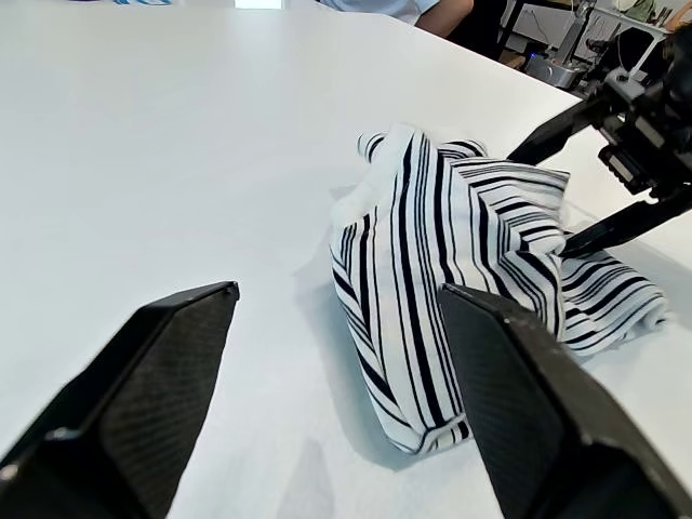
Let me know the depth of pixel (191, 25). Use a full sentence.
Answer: In this image, the depth of pixel (191, 25) is roughly 442 millimeters.
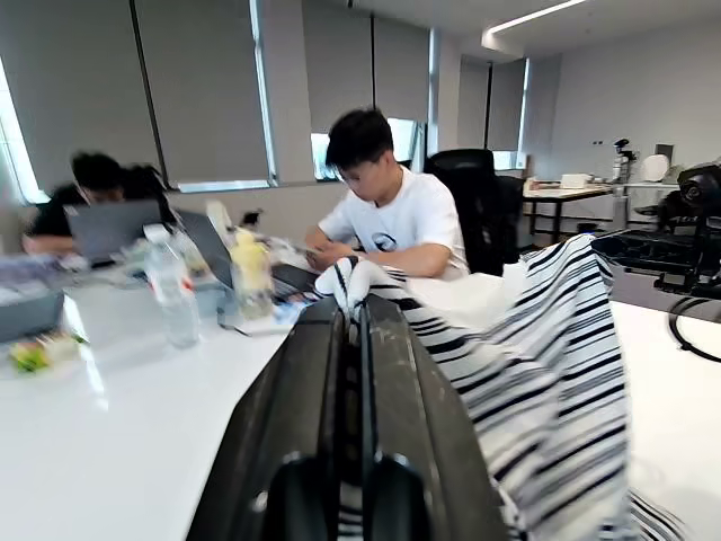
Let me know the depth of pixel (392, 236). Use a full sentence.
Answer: In this image, the depth of pixel (392, 236) is roughly 1234 millimeters.
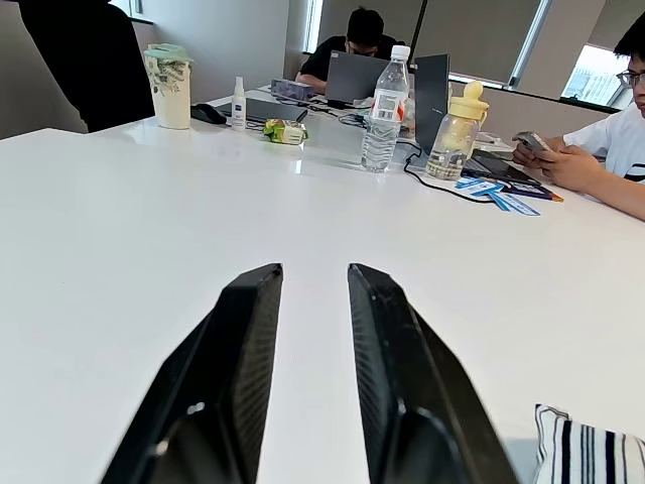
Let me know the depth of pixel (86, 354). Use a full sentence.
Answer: In this image, the depth of pixel (86, 354) is roughly 196 millimeters.
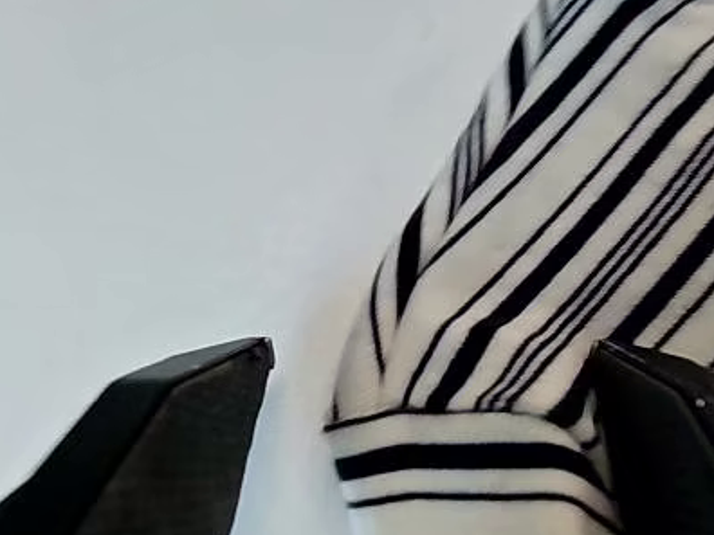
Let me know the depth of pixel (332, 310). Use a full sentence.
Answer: In this image, the depth of pixel (332, 310) is roughly 113 millimeters.
